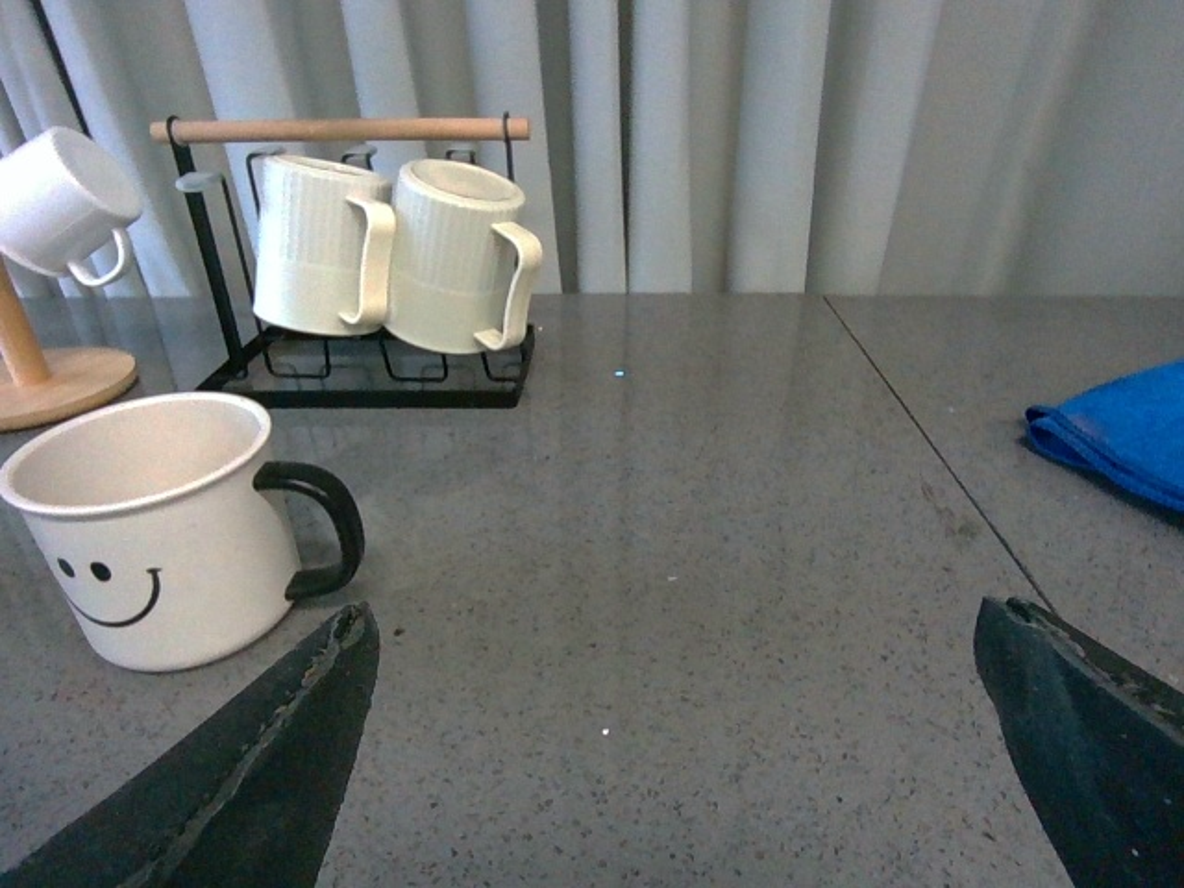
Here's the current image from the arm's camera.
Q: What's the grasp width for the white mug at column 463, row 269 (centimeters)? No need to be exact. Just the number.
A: 9
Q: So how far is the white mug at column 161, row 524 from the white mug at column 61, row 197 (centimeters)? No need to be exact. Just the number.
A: 32
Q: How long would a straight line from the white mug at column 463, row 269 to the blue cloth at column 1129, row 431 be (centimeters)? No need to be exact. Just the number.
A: 40
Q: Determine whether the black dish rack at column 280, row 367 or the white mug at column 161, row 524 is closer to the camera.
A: white mug
